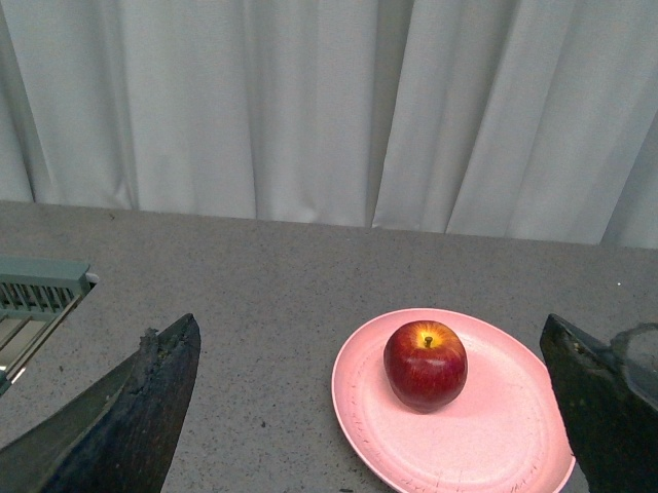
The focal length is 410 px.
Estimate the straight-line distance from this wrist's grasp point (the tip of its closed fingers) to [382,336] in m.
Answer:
0.376

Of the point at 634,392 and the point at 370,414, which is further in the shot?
the point at 370,414

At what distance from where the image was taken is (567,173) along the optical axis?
64.0 centimetres

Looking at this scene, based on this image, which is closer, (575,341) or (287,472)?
(575,341)

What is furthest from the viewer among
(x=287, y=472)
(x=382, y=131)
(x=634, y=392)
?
(x=382, y=131)

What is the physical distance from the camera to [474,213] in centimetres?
68.6

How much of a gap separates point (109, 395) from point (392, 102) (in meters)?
0.618

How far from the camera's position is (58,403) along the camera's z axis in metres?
0.403

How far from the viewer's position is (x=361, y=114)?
618 millimetres

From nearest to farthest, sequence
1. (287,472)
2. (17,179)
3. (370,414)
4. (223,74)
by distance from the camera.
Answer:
(287,472), (370,414), (223,74), (17,179)

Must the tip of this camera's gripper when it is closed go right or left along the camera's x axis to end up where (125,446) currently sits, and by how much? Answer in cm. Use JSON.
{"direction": "left", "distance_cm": 4.5}

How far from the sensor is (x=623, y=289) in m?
0.601

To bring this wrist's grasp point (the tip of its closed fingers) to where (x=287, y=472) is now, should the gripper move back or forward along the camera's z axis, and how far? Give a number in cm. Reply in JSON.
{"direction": "forward", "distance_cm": 25.0}

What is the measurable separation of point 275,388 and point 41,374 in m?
0.250

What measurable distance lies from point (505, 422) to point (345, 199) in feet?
1.396

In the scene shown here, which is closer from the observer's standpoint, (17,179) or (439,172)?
(439,172)

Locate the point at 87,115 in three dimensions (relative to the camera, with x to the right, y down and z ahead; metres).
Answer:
(-0.388, -0.221, 0.656)

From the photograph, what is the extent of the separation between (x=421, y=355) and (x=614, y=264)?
0.480 meters

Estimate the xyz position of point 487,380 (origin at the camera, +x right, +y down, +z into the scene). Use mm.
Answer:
(170, 137, 436)

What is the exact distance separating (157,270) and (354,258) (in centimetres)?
29.1

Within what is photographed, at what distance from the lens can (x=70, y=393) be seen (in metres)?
0.412

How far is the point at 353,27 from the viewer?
1.816 ft

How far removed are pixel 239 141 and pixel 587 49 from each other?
1.686 ft

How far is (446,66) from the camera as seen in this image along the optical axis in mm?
571

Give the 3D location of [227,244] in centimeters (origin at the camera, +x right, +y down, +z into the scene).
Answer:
(-16.0, -1.2, 65.5)

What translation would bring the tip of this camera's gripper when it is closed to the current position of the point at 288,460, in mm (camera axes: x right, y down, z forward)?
(-46, 166, 259)

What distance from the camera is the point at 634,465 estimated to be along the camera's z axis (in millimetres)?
73
